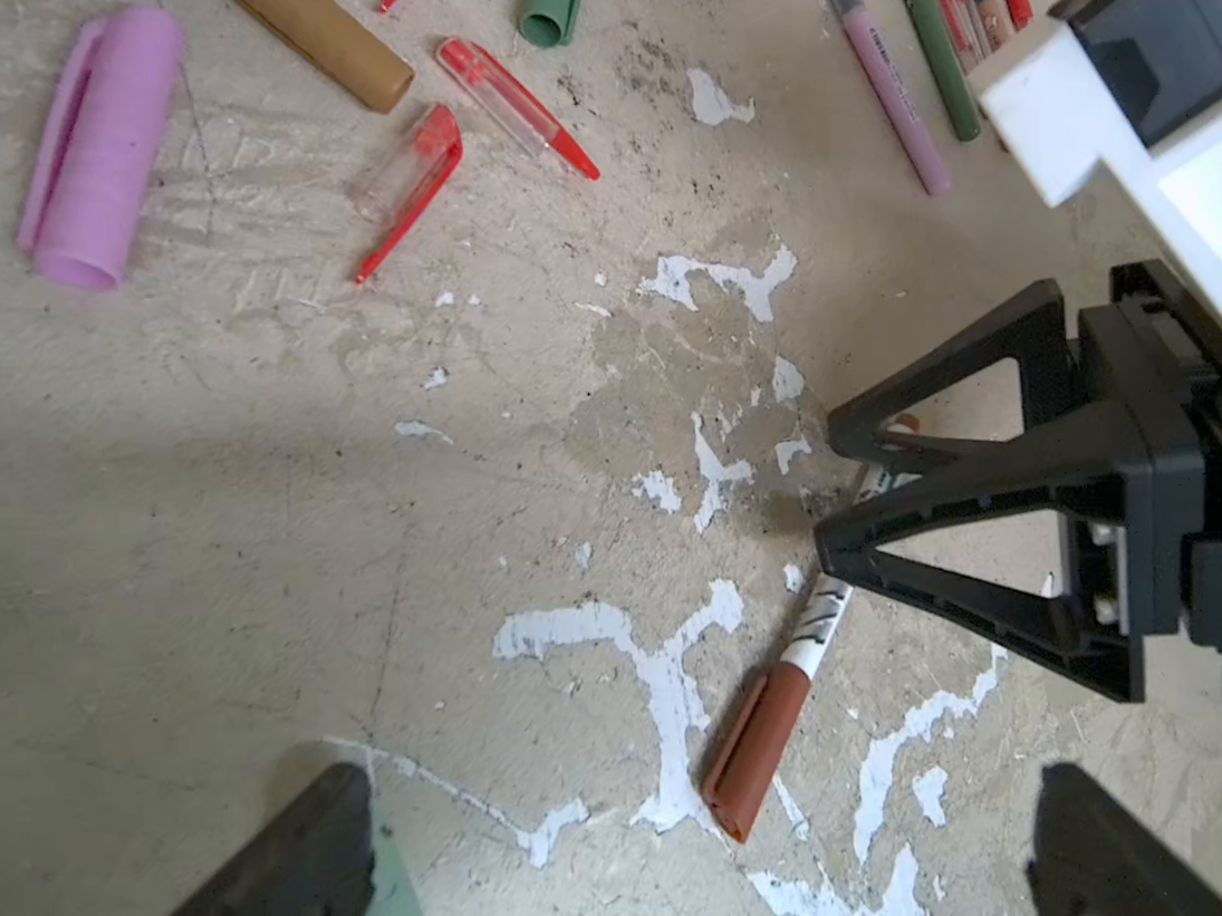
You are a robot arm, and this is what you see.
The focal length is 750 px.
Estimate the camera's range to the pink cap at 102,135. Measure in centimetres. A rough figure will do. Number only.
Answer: 14
